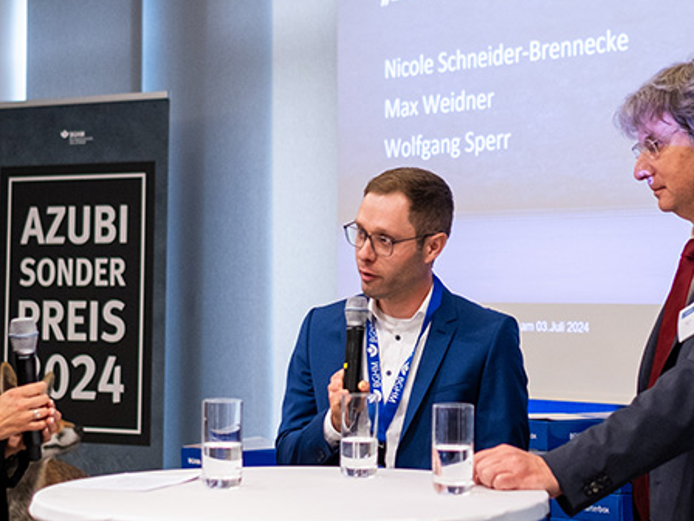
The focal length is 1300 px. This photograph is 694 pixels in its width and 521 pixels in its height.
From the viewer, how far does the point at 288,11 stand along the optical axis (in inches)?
214

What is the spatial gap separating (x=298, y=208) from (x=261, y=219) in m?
0.20

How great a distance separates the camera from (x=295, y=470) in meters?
2.22

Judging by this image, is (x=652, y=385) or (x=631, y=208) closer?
(x=652, y=385)

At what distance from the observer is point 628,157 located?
384 cm

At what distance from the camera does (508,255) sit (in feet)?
13.5

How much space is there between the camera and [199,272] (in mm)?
5646

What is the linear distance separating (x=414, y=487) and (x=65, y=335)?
143 inches

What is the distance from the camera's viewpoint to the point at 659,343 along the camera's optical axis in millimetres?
2312

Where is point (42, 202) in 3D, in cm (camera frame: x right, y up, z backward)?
(-128, 24, -547)

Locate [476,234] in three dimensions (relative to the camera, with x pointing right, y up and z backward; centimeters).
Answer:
(42, 8, -419)

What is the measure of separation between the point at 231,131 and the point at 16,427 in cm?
358

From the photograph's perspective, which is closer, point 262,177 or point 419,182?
point 419,182

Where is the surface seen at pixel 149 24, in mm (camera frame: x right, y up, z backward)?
(-889, 1061, -5899)

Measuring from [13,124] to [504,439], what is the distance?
368 cm

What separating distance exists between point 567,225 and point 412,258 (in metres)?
1.52

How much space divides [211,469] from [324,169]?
3344mm

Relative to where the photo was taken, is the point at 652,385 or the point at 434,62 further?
the point at 434,62

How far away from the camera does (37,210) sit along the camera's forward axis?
5.47m

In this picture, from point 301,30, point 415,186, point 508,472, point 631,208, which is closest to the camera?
point 508,472

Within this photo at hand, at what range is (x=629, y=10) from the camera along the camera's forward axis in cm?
384

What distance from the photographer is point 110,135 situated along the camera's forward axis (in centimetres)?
537

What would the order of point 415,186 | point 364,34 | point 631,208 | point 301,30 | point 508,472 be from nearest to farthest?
1. point 508,472
2. point 415,186
3. point 631,208
4. point 364,34
5. point 301,30
